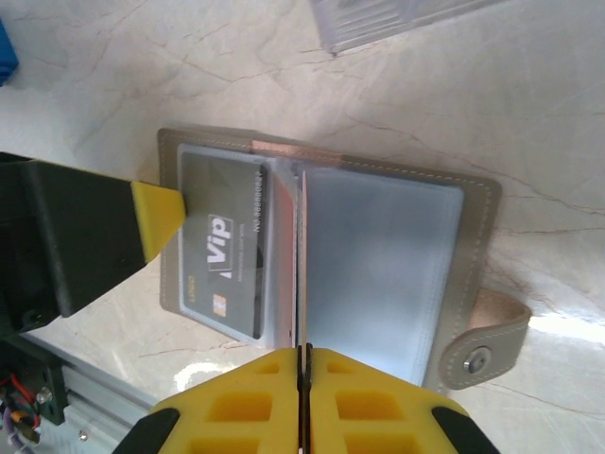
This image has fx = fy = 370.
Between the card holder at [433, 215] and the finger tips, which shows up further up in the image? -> the card holder at [433, 215]
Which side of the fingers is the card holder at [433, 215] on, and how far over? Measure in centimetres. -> 4.8 to the right
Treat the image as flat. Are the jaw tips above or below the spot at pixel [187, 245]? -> below
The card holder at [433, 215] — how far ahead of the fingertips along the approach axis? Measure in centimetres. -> 5.7
